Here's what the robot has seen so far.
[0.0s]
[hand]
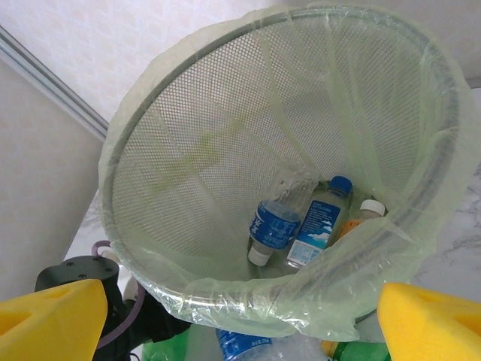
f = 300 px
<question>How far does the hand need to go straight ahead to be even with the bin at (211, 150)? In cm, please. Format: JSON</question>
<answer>{"value_cm": 28.0}</answer>
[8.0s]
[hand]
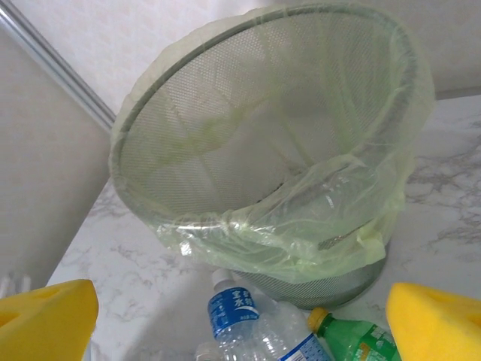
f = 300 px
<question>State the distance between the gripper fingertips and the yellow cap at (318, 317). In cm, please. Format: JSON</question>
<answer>{"value_cm": 29.2}</answer>
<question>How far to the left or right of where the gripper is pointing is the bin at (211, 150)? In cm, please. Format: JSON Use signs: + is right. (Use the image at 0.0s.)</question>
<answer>{"right_cm": -3.9}</answer>
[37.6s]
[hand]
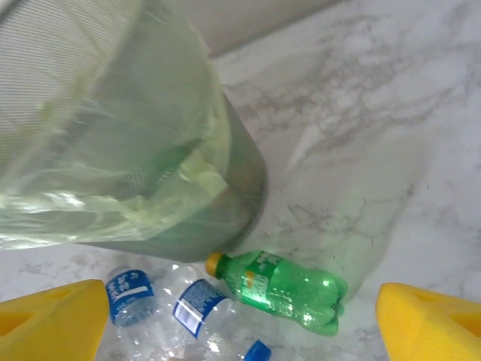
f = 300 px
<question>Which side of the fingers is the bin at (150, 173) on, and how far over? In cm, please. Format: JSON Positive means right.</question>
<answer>{"right_cm": -6.4}</answer>
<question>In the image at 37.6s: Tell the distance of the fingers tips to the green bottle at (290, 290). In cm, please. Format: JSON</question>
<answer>{"value_cm": 22.0}</answer>
